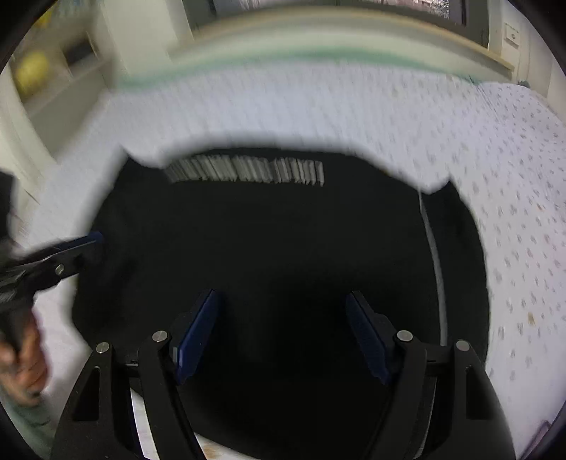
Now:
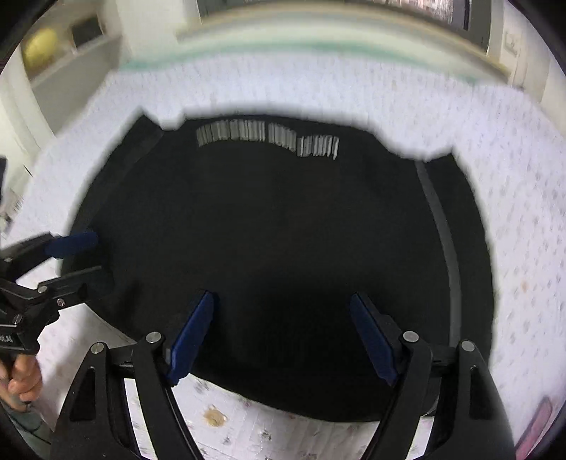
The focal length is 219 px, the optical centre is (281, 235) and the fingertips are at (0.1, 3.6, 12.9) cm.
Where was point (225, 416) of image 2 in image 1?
[220, 453]
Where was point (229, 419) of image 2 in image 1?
[224, 454]
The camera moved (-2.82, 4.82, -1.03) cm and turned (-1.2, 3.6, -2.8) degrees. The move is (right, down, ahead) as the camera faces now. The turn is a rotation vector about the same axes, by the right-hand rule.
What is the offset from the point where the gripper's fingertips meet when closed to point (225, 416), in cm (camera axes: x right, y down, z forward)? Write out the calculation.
Match in image 1: (220, 453)
Lens distortion: too large to triangulate
Depth ≈ 14.3 cm
Right of the camera ≈ -5.1 cm
Down from the camera ≈ 16.5 cm
From the fingertips = (right, down, depth) - fingertips = (-5.1, 16.5, 14.3) - (0.1, 3.6, 12.9) = (-5.2, 12.9, 1.4) cm
Is that point where the fingertips would close? no
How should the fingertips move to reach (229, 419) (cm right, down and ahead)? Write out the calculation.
Match in image 1: (224, 454)
Lens distortion: too large to triangulate
Depth ≈ 14.2 cm
Right of the camera ≈ -4.7 cm
Down from the camera ≈ 16.8 cm
From the fingertips = (right, down, depth) - fingertips = (-4.7, 16.8, 14.2) - (0.1, 3.6, 12.9) = (-4.8, 13.2, 1.3) cm
Is that point where the fingertips would close? no
